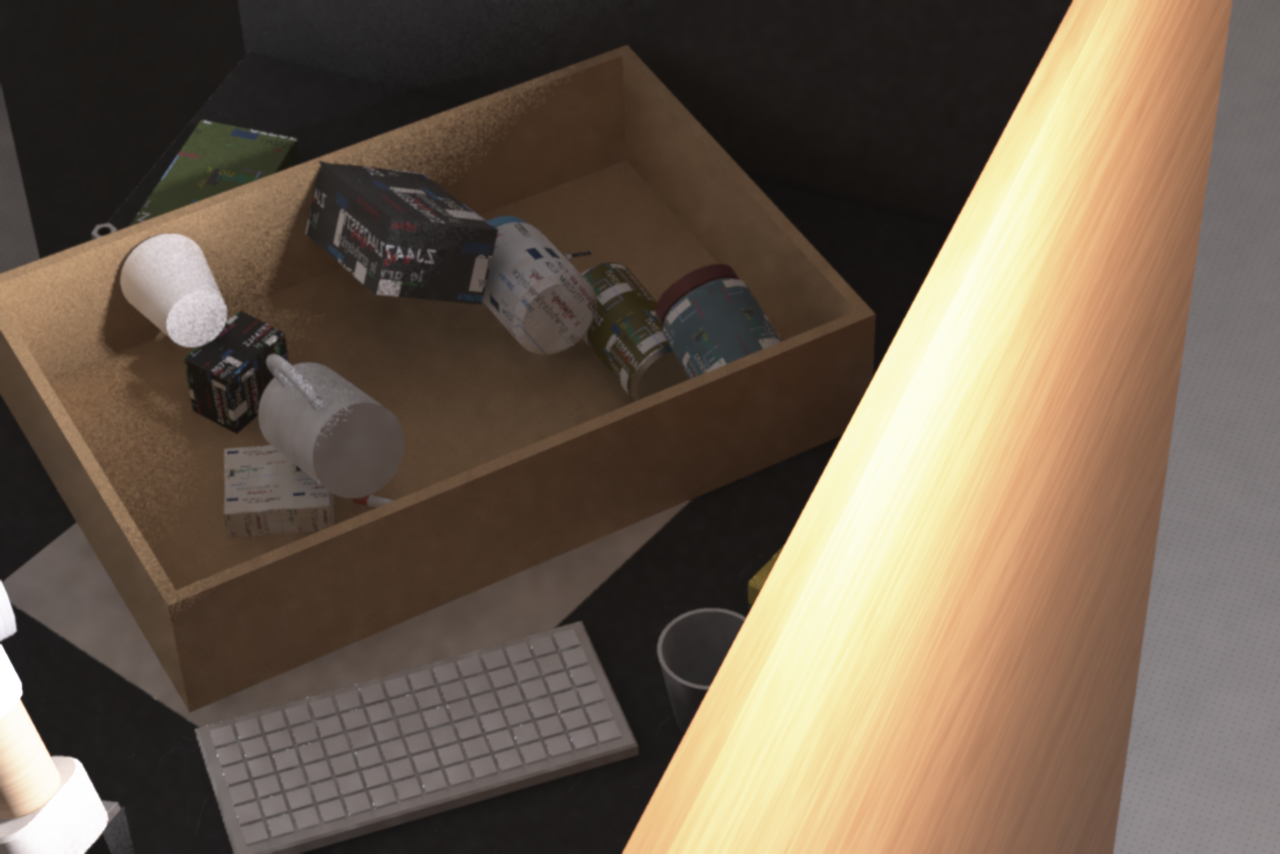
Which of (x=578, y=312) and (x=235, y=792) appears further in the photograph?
(x=578, y=312)

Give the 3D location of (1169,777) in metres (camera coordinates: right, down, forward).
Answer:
(0.570, 0.377, 3.247)

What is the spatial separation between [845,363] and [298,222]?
0.490m

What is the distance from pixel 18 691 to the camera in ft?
5.535

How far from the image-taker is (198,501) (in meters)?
2.401

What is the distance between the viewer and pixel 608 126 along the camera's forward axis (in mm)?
2649

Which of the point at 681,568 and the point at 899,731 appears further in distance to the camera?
the point at 681,568

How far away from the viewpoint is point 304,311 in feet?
8.386

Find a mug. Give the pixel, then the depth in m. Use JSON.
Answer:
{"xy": [330, 428], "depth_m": 2.275}

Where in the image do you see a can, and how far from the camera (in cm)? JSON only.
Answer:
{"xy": [630, 333], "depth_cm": 243.5}

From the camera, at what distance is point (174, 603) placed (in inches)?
85.33

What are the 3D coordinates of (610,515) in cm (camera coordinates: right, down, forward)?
(-2.3, 6.9, 235.4)

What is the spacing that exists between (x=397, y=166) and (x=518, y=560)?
40.7 centimetres

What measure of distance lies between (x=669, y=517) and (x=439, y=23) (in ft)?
1.921

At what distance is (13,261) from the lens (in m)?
3.890

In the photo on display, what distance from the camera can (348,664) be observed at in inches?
89.75

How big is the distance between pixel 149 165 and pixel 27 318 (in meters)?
1.338

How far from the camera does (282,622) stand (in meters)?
2.239
